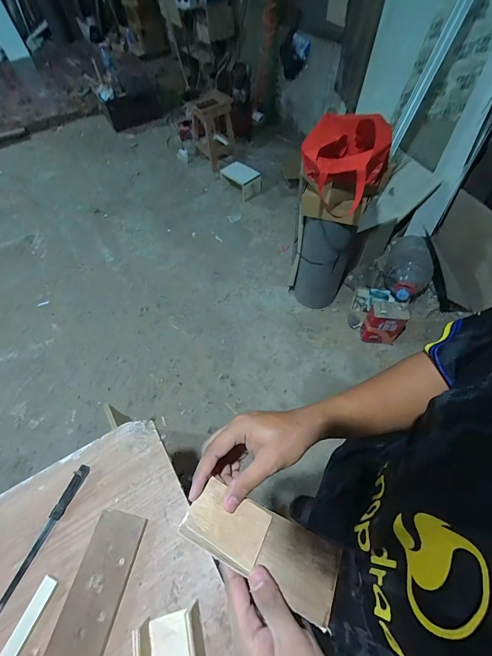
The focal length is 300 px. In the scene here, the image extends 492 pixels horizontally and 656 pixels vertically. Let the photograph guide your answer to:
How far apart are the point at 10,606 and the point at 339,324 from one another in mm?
1596

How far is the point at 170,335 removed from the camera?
5.671 ft

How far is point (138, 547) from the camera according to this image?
58.9cm

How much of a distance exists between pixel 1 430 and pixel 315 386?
157.4 cm

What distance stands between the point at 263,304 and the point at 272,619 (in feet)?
5.236

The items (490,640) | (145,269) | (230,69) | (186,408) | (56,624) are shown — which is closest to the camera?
(490,640)

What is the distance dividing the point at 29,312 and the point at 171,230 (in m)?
1.063

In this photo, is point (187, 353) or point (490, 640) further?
point (187, 353)

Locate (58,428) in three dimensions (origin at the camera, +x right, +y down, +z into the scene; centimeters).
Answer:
(-91.9, 49.3, 145.3)

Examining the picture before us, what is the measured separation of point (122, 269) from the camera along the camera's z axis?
6.502 ft

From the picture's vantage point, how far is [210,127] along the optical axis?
7.852ft

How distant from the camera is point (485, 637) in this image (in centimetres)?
17.7

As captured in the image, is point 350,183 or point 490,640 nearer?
point 490,640

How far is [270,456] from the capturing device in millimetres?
303

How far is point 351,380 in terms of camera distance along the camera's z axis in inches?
58.88

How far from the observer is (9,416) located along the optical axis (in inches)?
58.57

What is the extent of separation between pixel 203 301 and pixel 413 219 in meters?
1.344

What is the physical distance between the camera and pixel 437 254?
169.1 centimetres

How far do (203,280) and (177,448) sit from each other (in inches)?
39.09

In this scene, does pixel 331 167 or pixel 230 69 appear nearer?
pixel 331 167

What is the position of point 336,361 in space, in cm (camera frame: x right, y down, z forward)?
(48.6, 17.9, 159.0)

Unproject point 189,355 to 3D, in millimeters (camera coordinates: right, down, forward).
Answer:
(-313, 151, 1638)

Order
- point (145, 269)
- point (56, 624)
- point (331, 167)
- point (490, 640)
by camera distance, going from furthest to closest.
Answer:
point (145, 269)
point (331, 167)
point (56, 624)
point (490, 640)
